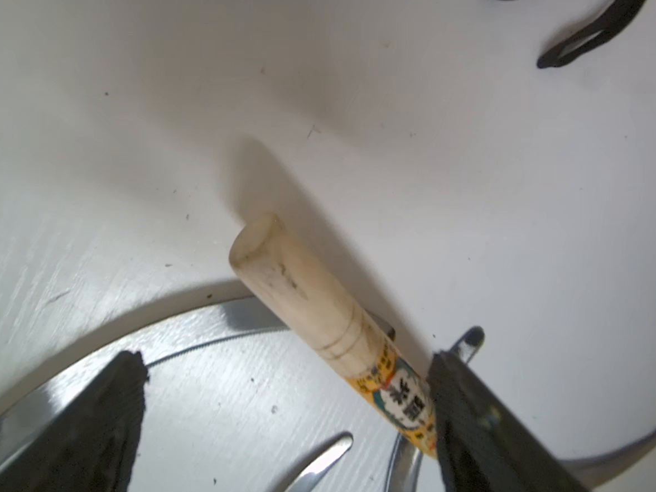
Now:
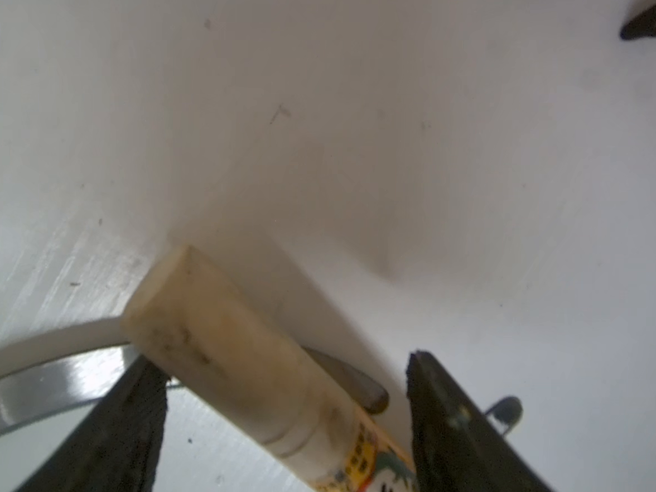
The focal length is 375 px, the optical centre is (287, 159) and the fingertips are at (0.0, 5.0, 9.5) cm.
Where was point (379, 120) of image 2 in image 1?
[380, 131]
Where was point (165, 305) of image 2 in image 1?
[269, 248]
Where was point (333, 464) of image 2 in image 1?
[370, 362]
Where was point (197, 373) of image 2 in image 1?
[288, 294]
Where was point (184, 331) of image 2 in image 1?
[281, 265]
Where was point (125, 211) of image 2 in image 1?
[205, 208]
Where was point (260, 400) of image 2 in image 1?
[325, 315]
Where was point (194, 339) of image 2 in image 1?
[288, 271]
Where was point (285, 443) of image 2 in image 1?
[339, 346]
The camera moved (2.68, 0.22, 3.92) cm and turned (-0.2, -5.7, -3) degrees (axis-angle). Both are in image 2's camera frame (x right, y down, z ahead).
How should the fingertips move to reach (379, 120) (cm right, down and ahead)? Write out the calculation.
In image 1: (380, 131)
Lens distortion: small
With the camera's turn undone = (380, 131) rotated by (0.2, 5.7, 3) degrees = (422, 135)
Disparity in x = 422 - 379 = 43 px
Pixels from centre = 422 - 287 = 135 px
Depth = (focal length * move right - pixels from centre * move ahead) / disparity = (375 * 2.68 - 135 * 3.92) / 43 = (1005 - 529.2) / 43 = 475.8 / 43 = 11.1 cm
Right of the camera = (x - centre x) * depth / focal length = (379 - 287) * 11.1 / 375 = 2.7 cm
Down from the camera = (y - centre y) * depth / focal length = (120 - 159) * 11.1 / 375 = -1.2 cm
Offset = (right, down, depth) - fingertips = (2.7, -1.2, 11.1) - (0.0, 5.0, 9.5) = (2.7, -6.2, 1.6) cm
Between the fingers? no
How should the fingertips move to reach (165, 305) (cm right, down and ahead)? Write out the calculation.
In image 1: (269, 248)
Lens distortion: small
With the camera's turn undone = (269, 248) rotated by (0.2, 5.7, 3) degrees = (302, 246)
Disparity in x = 302 - 165 = 137 px
Pixels from centre = 302 - 287 = 15 px
Depth = (focal length * move right - pixels from centre * move ahead) / disparity = (375 * 2.68 - 15 * 3.92) / 137 = (1005 - 58.8) / 137 = 946.2 / 137 = 6.9 cm
Right of the camera: about -2.3 cm
Down from the camera: about 2.5 cm
Offset = (right, down, depth) - fingertips = (-2.3, 2.5, 6.9) - (0.0, 5.0, 9.5) = (-2.3, -2.5, -2.6) cm
Between the fingers? no
